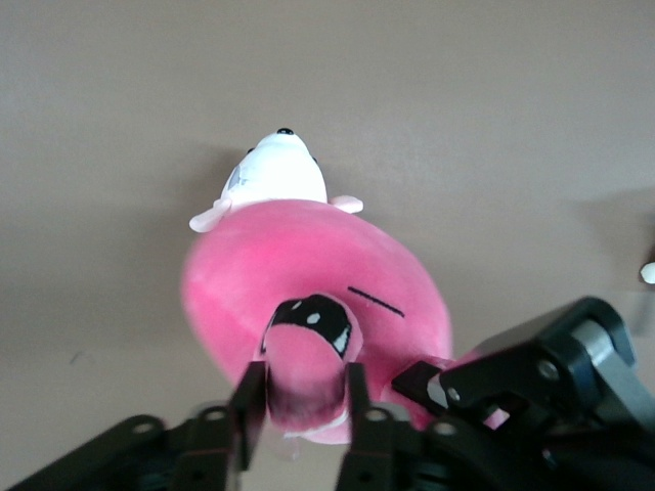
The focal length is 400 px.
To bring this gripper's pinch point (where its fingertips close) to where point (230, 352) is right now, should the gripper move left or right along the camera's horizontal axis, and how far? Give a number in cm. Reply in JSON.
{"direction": "left", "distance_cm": 3.9}

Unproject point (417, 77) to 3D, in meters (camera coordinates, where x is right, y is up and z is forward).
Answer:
(0.120, 0.241, 0.550)

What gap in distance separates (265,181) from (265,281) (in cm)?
18.7

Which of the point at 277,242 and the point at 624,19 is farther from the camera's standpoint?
the point at 624,19

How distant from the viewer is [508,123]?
60.3cm

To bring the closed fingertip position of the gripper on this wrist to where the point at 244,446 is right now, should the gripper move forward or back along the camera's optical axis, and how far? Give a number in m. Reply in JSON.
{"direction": "back", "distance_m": 0.040}

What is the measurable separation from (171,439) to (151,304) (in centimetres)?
43.1

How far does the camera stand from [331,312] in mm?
161

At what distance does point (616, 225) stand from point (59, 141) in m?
0.856

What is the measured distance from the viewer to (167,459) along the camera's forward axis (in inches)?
4.19

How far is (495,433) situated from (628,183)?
0.741 metres

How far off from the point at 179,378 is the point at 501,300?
51.0 centimetres

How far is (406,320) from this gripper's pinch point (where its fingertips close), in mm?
63

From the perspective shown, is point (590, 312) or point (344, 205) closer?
point (590, 312)

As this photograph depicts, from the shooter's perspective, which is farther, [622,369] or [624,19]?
[624,19]

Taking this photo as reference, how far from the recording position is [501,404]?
0.141 metres

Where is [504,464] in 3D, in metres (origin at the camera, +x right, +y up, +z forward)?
(0.042, -0.052, 0.095)

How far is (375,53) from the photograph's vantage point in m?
0.529

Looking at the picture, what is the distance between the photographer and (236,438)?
0.379 feet

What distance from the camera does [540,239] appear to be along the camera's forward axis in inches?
25.81

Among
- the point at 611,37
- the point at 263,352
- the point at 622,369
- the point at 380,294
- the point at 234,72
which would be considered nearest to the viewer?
the point at 622,369

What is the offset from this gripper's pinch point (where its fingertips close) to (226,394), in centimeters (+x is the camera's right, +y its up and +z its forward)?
(-13.5, -13.9, 38.6)

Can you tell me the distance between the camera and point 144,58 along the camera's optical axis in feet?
1.496

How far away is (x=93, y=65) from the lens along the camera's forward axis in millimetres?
443

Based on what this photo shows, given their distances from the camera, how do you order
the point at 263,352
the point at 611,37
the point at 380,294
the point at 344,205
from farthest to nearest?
the point at 611,37, the point at 344,205, the point at 380,294, the point at 263,352

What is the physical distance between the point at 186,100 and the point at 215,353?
0.375 metres

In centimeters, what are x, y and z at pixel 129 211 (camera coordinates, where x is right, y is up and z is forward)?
(-24.4, 4.7, 47.8)
